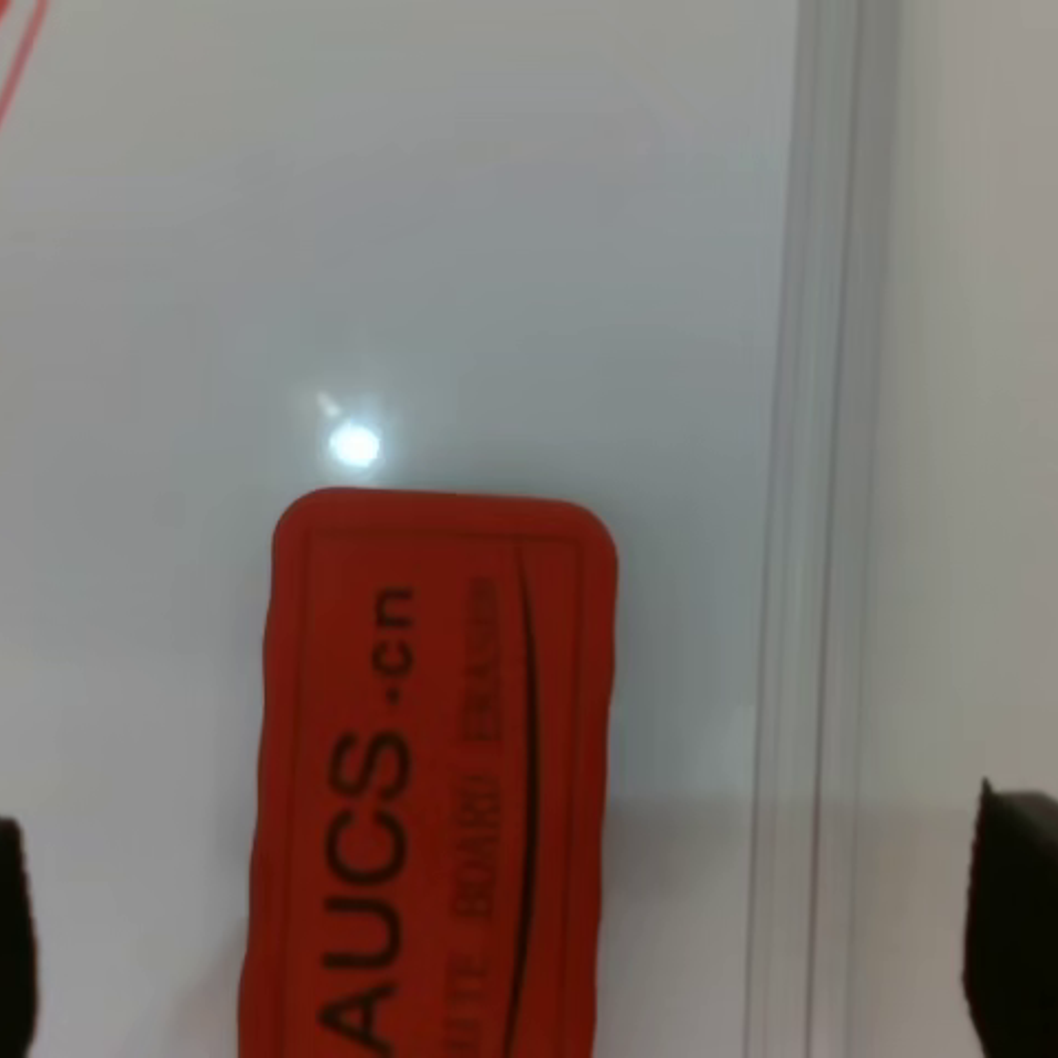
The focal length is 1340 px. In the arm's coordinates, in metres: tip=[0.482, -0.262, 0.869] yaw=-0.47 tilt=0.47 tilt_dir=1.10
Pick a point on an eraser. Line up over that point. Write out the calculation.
Eraser: pixel (437, 752)
Going straight down, the gripper lands at: (452, 757)
Offset right in the image ≈ -0.002 m
Offset up in the image ≈ 0.000 m
Image right, in the arm's axes = (cos(yaw), sin(yaw)) = (cos(-0.47), sin(-0.47)) = (0.892, -0.453)
Image up, in the arm's axes = (-sin(yaw), cos(yaw)) = (0.453, 0.892)
Move = offset right × image right + offset up × image up = -0.002 × (0.892, -0.453) + 0.000 × (0.453, 0.892) = (-0.002, 0.001) m
Goal = tip + move = (0.482, -0.262) + (-0.002, 0.001) = (0.480, -0.261) m
Distance to move = √((-0.002)² + 0.001²) = 0.002 m
Already lined up (within 0.02 m)? 0.002 < 0.02, so yes
